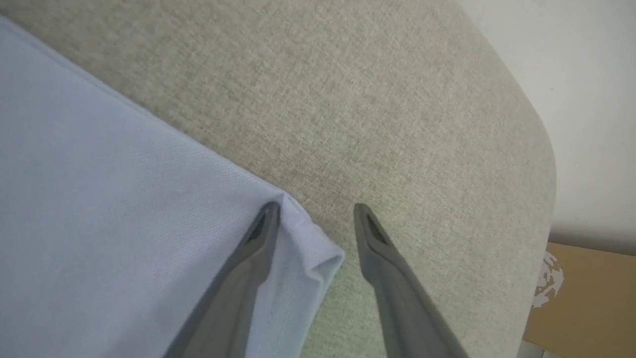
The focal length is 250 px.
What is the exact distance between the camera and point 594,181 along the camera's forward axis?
0.389 m

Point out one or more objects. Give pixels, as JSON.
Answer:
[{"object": "cardboard box", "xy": [581, 298]}]

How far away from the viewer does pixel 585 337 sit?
1.565 feet

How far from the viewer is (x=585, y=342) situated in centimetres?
47.6
